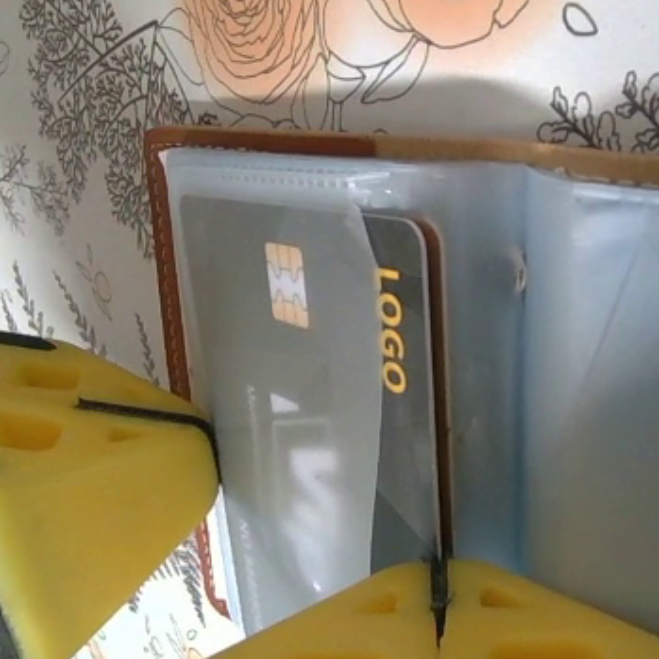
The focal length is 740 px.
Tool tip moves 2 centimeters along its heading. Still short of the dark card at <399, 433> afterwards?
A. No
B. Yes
A. No
